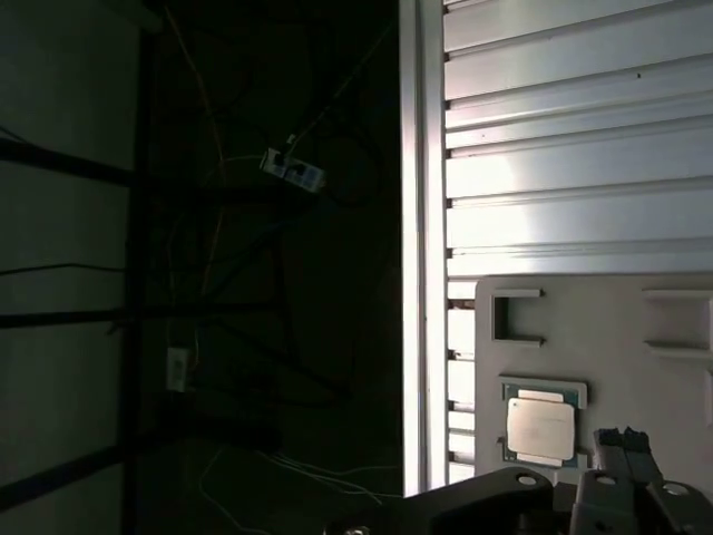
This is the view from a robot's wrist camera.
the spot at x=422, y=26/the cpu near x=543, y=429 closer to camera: The cpu near x=543, y=429.
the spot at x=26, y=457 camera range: 119.5 cm.
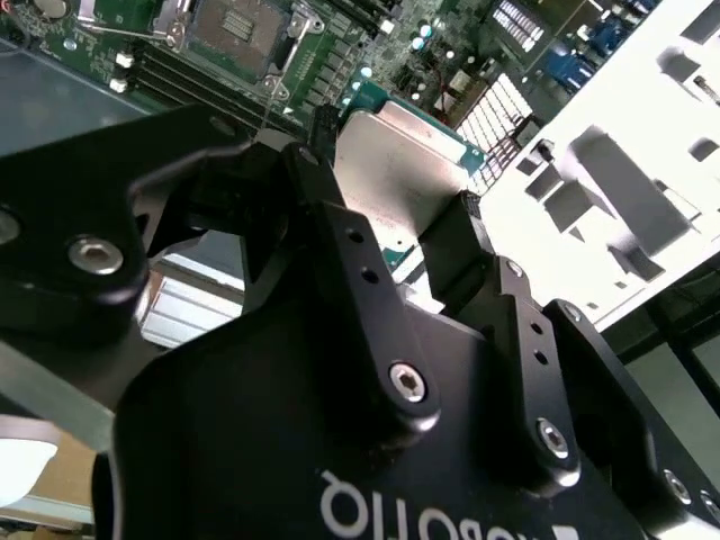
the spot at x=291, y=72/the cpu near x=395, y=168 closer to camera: The cpu near x=395, y=168.
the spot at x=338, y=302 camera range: 7.7 cm.
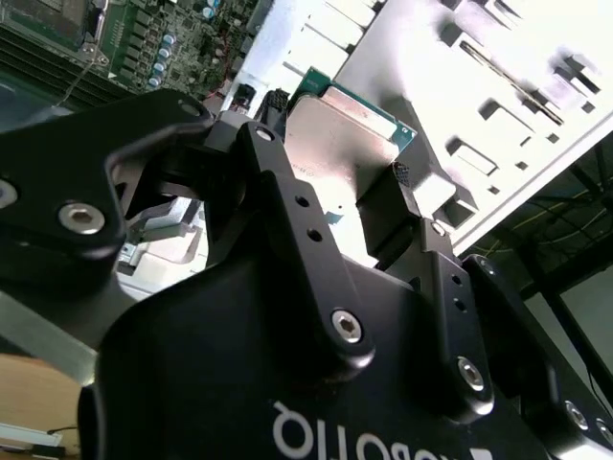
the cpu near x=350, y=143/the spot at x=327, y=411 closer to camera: The spot at x=327, y=411.
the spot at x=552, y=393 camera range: 9.2 cm.
